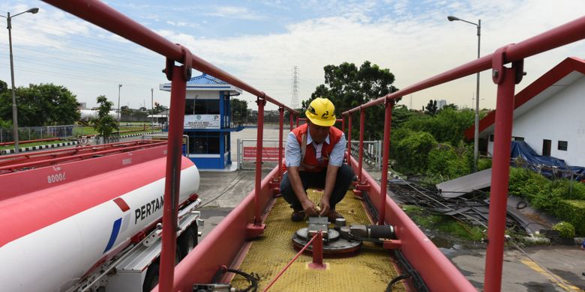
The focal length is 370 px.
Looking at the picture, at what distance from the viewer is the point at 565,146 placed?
43.6ft

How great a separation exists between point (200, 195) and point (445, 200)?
365 inches

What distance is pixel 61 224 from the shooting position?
323cm

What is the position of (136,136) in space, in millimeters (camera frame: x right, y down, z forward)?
(-14590, -879, 35000)

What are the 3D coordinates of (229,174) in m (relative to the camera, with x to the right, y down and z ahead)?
(-3.32, 1.53, 19.80)

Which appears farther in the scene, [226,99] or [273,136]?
[273,136]

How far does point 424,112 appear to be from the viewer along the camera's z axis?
41750 millimetres

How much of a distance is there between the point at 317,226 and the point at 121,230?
249 centimetres

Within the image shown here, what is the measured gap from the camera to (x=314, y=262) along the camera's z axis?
2555mm

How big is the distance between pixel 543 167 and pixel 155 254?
1295 centimetres

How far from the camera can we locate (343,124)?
6.80 m

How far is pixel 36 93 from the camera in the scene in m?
34.6

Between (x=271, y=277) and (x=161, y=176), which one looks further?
(x=161, y=176)

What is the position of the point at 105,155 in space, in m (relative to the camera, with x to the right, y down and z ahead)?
(-2.60, 0.13, 5.19)

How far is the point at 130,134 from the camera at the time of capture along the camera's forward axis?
38.3m

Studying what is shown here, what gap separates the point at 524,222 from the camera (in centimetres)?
1052

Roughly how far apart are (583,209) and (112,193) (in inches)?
437

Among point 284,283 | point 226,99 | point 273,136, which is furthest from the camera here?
point 273,136

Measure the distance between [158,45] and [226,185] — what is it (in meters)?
16.1

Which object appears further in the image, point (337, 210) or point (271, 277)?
point (337, 210)

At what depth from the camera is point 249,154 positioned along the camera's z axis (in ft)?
72.5

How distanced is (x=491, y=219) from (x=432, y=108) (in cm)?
4366

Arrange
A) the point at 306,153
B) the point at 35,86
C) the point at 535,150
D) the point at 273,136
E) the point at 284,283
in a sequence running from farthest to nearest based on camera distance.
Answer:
the point at 273,136
the point at 35,86
the point at 535,150
the point at 306,153
the point at 284,283
